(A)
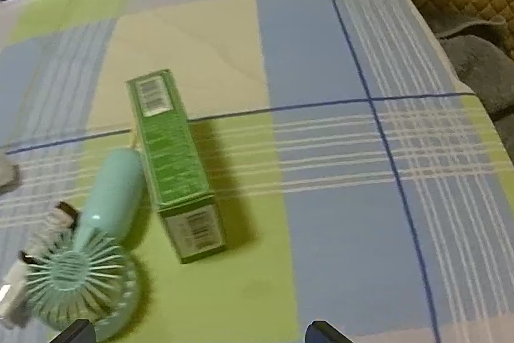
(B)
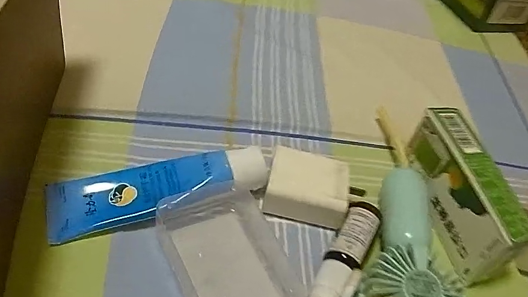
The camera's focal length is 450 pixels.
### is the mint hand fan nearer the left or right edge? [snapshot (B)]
right

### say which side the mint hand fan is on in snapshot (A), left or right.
left

